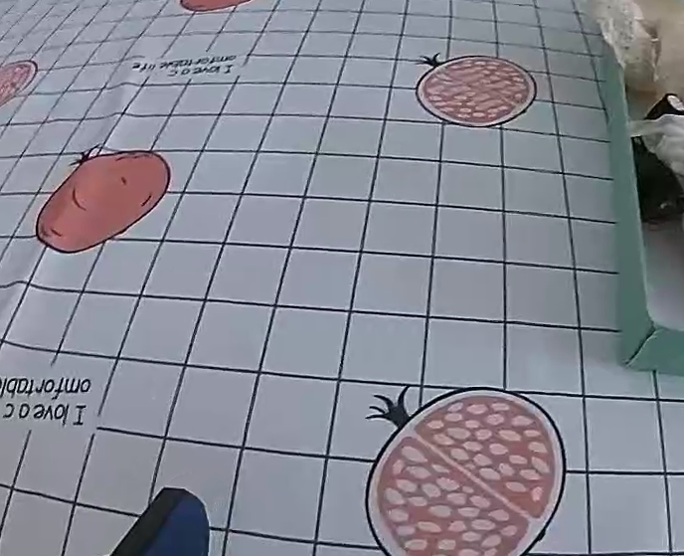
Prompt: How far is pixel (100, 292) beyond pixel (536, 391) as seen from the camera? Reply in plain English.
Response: Seen from the camera, pixel (100, 292) lies further off than pixel (536, 391) by about 41 mm.

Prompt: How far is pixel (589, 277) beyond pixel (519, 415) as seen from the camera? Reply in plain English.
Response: Seen from the camera, pixel (589, 277) lies further off than pixel (519, 415) by about 35 mm.

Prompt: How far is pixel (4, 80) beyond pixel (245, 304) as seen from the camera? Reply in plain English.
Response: Seen from the camera, pixel (4, 80) lies further off than pixel (245, 304) by about 132 mm.

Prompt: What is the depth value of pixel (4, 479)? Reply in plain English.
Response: Pixel (4, 479) sits 198 mm from the camera.

